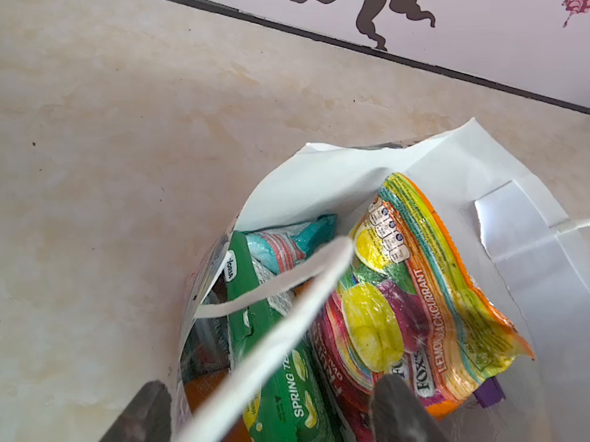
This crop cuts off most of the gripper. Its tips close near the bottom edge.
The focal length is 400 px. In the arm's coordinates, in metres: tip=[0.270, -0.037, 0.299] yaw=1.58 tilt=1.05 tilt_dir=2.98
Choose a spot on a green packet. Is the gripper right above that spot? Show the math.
Green packet: at (288, 417)
Going straight down, the gripper lands at: (169, 435)
Error right in the image ≈ 0.043 m
Error up in the image ≈ 0.004 m
Image right, in the arm's axes = (cos(yaw), sin(yaw)) = (cos(1.58), sin(1.58)) = (-0.009, 1.000)
Image up, in the arm's axes = (-sin(yaw), cos(yaw)) = (-1.000, -0.009)
Move = error right × image right + error up × image up = 0.043 × (-0.009, 1.000) + 0.004 × (-1.000, -0.009) = (-0.004, 0.043) m
Target = tip + move = (0.270, -0.037) + (-0.004, 0.043) = (0.266, 0.006) m
Length of the move = √((-0.004)² + 0.043²) = 0.043 m
Lined up (within 0.02 m)? 0.043 ≥ 0.02, so no
